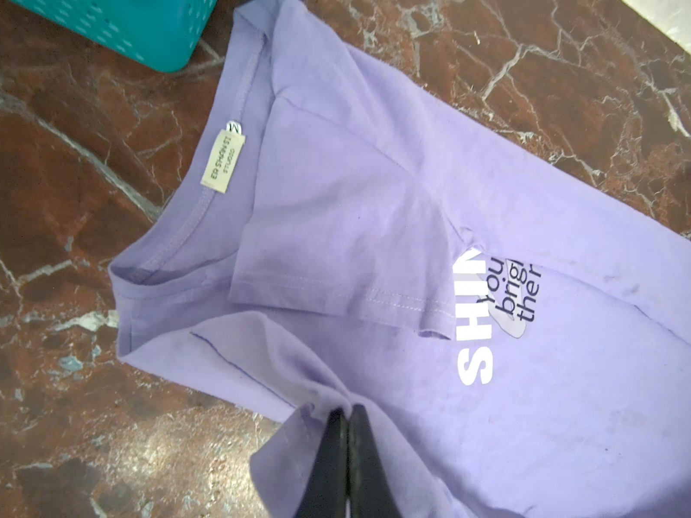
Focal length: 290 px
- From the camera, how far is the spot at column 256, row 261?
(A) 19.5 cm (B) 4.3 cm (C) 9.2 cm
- A
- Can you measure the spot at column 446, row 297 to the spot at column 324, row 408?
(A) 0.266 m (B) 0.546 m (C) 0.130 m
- C
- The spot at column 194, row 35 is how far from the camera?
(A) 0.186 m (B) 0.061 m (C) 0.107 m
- A
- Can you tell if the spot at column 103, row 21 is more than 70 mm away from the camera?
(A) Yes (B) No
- A
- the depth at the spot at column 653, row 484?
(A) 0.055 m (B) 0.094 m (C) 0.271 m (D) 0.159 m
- C
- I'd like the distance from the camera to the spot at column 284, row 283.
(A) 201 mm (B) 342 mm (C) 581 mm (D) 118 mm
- A
